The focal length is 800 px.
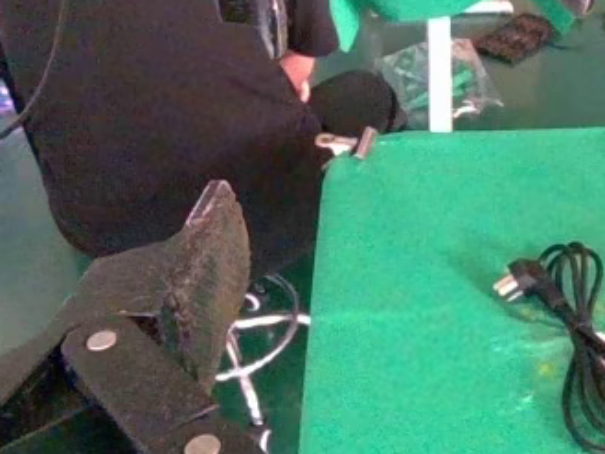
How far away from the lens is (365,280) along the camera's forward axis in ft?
2.506

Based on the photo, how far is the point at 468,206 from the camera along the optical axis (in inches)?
32.72

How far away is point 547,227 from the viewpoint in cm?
78.9

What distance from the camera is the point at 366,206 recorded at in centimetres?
85.3

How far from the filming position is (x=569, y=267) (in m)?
0.728

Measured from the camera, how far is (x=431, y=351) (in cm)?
68.0

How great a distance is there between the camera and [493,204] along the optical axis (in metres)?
0.829

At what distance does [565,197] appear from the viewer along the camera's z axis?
0.821 meters

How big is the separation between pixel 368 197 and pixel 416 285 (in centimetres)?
14.9

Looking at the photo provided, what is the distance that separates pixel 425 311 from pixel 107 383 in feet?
2.091

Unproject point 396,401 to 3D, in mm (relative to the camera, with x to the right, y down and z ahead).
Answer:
(76, 138, 646)

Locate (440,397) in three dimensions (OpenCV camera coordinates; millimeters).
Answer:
(111, 135, 641)

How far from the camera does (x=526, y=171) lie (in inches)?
34.06

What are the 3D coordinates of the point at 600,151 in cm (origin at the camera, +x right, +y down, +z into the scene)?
(34.1, -8.5, 87.7)
